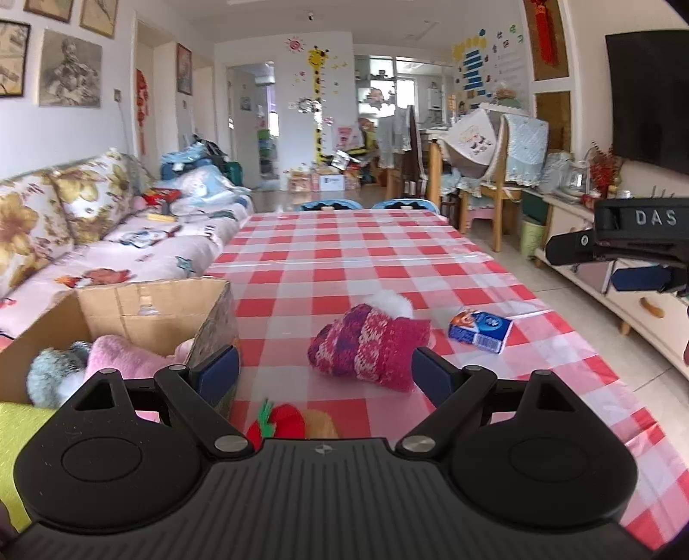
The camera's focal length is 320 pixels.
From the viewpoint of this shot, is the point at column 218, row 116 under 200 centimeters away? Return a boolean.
False
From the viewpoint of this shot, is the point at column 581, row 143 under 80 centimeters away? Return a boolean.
False
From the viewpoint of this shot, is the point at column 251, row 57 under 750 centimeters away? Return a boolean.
True
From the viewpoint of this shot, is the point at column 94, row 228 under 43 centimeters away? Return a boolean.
False
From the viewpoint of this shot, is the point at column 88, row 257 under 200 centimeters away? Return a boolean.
True
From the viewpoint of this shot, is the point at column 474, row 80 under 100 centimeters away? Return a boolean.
False
